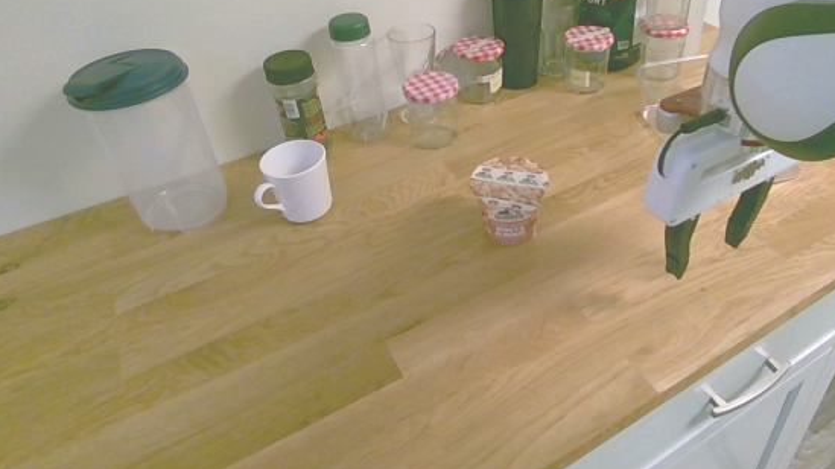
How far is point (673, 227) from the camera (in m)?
0.582
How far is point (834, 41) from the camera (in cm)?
33.6
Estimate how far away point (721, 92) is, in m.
0.499
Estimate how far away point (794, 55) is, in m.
0.351
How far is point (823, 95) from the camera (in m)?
0.344
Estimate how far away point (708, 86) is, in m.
0.515
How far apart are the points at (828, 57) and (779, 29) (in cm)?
3.4
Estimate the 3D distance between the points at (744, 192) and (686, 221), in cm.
10.4
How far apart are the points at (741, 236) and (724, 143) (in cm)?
17.5
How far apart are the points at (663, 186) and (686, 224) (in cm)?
6.7
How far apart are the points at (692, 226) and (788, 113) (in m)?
0.221
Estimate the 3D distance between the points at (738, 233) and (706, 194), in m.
0.139
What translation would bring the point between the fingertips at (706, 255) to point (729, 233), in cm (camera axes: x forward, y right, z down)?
1.8, 3.1, -2.1
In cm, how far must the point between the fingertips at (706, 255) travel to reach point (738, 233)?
4.3
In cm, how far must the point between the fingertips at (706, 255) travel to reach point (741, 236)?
4.3
